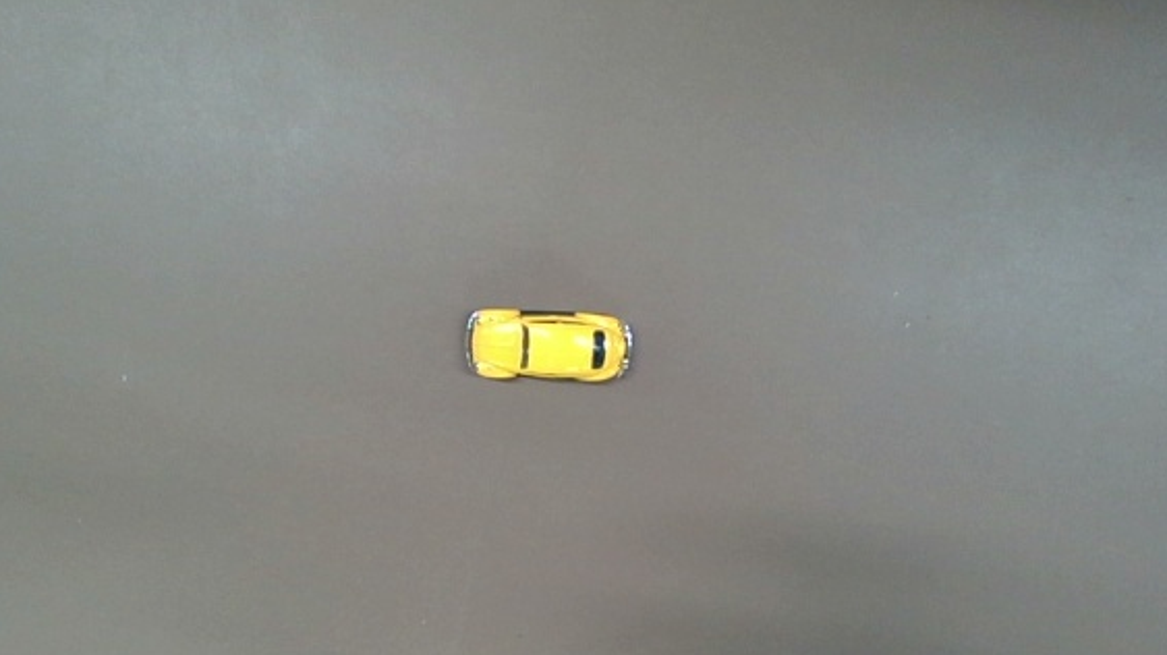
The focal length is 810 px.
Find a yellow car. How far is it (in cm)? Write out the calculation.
Position in the image: (508, 343)
Endpoints: (466, 342), (630, 349)
Apparent size = √((630 - 466)² + (349 - 342)²) = 164 px
Physical size ≈ 11.1 cm
Depth = focal length · physical size / apparent size = 810 · 11.1 / 164 = 54.8 cm
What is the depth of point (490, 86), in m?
0.537
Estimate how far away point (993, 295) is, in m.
0.553
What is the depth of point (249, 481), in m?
0.591
